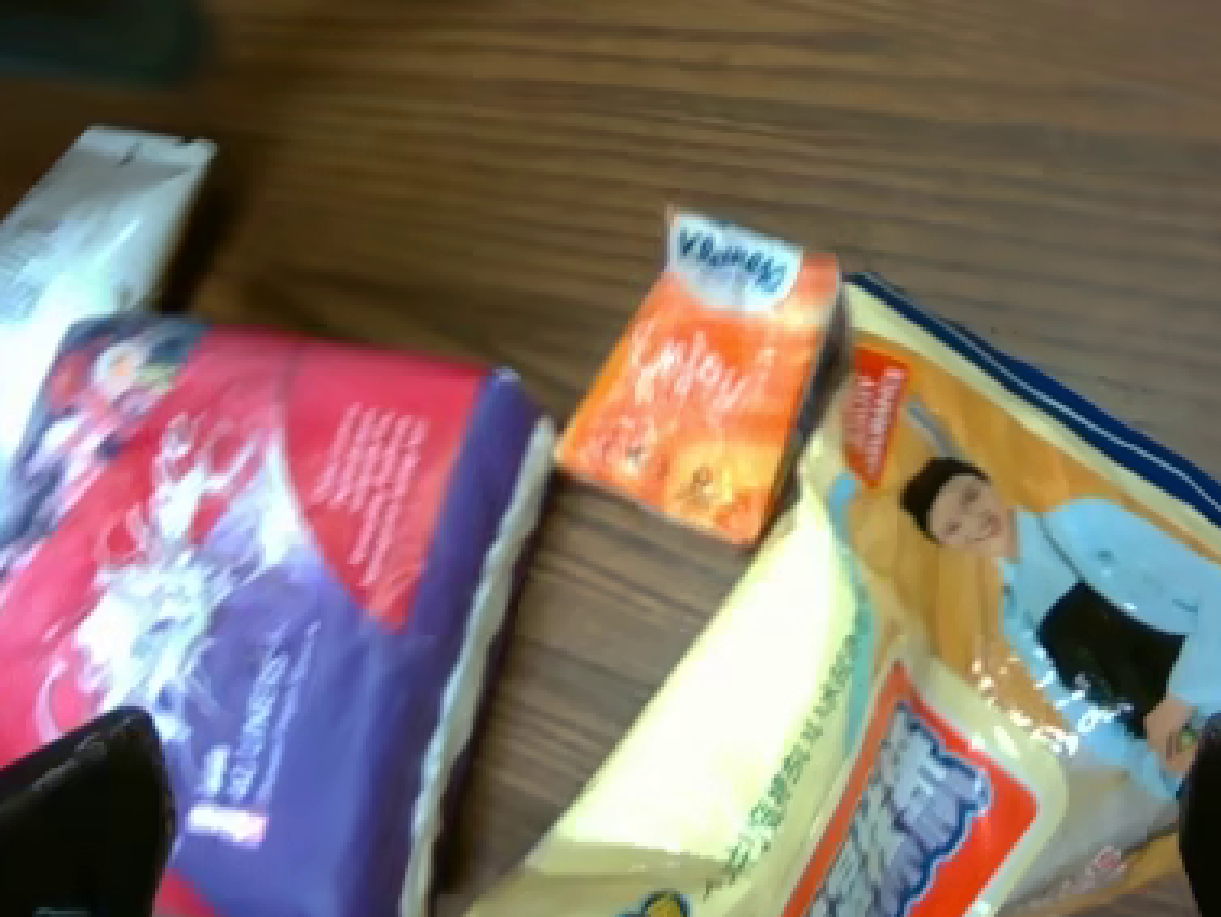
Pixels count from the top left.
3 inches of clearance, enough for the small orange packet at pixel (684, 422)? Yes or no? yes
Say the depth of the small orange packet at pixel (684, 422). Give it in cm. 25.3 centimetres
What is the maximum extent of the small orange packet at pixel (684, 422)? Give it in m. 0.070 metres
